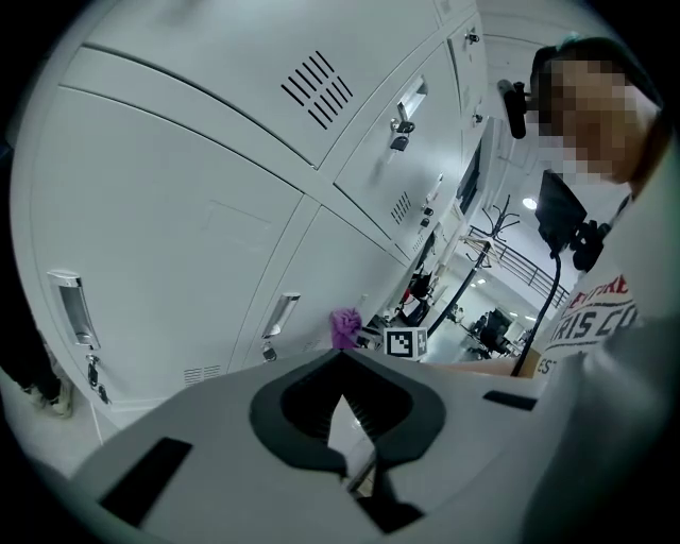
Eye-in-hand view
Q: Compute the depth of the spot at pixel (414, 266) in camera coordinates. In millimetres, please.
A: 1182 millimetres
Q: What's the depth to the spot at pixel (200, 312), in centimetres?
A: 15.9 centimetres
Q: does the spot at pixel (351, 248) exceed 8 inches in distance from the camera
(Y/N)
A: Y
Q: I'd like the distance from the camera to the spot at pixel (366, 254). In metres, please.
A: 0.356 metres
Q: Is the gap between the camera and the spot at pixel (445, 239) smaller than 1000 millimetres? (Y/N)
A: N
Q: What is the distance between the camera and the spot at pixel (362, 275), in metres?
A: 0.408 metres
